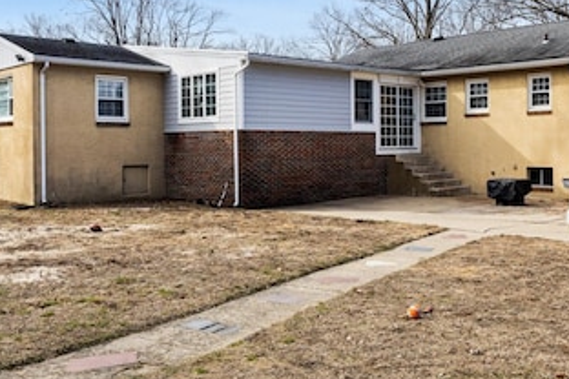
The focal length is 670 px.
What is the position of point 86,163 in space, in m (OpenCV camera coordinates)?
(-4.80, -0.67, 16.95)

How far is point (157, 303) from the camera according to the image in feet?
22.2

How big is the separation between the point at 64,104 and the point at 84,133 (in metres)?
0.86

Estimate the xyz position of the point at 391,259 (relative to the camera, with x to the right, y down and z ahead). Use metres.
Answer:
(1.44, 0.94, 9.01)

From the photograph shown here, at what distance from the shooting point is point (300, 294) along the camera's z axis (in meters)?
7.16

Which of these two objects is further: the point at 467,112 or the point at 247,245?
the point at 467,112

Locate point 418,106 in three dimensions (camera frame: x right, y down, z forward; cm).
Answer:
(395, -244, 1943)

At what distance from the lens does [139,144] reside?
17.7m

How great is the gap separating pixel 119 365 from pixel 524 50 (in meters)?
15.3

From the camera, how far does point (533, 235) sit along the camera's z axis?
1082cm

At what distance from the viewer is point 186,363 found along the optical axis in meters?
5.06

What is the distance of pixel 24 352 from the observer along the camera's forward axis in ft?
17.5

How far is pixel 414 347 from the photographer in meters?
5.26

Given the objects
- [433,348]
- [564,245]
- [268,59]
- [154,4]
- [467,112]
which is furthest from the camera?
[154,4]

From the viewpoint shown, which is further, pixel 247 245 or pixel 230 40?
pixel 230 40

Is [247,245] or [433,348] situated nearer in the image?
[433,348]

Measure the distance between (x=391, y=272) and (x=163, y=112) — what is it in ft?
37.1

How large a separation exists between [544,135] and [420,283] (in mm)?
10761

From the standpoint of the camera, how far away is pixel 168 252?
383 inches

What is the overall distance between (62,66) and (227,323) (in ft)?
39.2

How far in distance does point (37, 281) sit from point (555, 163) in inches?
512

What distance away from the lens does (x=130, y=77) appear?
17441mm

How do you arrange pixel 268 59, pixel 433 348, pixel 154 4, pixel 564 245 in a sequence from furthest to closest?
pixel 154 4 → pixel 268 59 → pixel 564 245 → pixel 433 348
